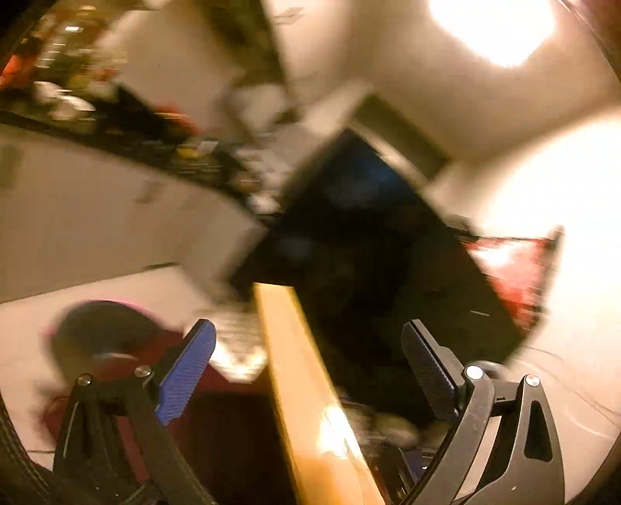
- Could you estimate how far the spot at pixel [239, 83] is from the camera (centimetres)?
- It's about 122.5 cm away.
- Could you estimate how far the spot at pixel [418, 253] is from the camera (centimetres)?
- It's about 45.1 cm away.
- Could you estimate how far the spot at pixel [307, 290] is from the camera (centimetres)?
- It's about 48.2 cm away.
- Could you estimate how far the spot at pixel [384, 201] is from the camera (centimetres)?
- It's about 43.7 cm away.
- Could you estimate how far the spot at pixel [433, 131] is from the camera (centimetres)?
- It's about 183.9 cm away.
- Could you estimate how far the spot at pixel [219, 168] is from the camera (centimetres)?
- It's about 146.9 cm away.
